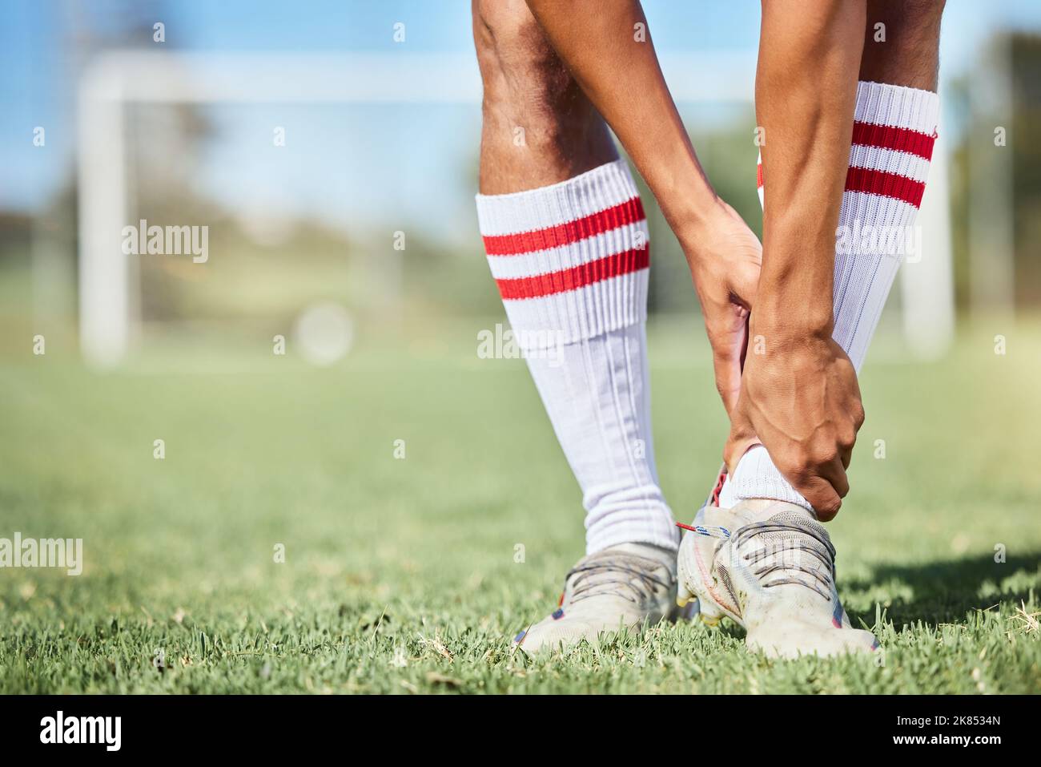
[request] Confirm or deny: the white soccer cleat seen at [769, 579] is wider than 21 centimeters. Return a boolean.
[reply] false
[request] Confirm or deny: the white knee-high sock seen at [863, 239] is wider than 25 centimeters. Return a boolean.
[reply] false
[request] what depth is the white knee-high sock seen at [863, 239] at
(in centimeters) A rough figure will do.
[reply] ~116 centimeters
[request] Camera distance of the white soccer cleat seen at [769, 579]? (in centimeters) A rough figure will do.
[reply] ~111 centimeters
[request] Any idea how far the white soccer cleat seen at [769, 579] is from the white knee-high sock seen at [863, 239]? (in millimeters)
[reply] ~262 millimeters
